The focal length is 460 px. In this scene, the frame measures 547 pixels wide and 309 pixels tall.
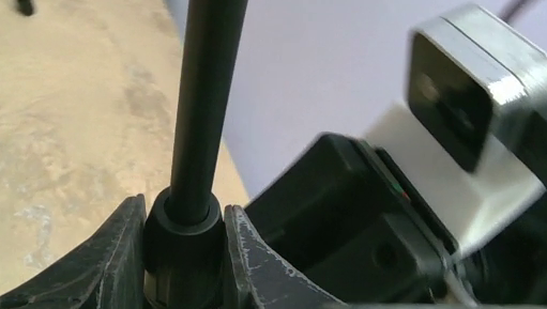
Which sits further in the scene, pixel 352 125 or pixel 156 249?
pixel 352 125

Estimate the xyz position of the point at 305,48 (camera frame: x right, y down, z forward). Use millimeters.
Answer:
(46, -158, 693)

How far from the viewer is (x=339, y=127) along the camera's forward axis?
67.1 centimetres

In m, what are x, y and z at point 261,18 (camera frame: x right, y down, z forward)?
(-0.020, -0.214, 0.723)

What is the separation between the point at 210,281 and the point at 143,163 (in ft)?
1.252

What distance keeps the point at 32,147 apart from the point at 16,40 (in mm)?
117

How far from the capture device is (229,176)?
644mm

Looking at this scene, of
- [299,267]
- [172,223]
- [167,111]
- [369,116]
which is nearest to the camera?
[172,223]

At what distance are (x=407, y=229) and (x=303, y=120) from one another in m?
0.543

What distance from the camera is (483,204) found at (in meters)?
0.161

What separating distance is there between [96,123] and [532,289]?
0.386 metres

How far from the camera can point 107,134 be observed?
0.465m

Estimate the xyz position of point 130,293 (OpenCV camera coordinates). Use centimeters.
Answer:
(-3.1, 3.0, 9.7)

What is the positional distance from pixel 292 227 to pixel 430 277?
0.051 metres

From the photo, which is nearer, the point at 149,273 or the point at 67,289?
the point at 67,289

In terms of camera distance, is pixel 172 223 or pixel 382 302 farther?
pixel 382 302

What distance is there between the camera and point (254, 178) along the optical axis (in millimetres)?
726

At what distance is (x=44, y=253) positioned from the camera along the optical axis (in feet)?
1.118

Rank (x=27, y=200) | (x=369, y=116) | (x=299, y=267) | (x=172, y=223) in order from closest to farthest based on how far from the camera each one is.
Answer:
(x=172, y=223) → (x=299, y=267) → (x=27, y=200) → (x=369, y=116)

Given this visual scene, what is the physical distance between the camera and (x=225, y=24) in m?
0.083

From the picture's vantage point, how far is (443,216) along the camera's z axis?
0.168 m

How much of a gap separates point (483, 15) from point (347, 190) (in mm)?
72

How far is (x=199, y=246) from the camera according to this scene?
0.122 m
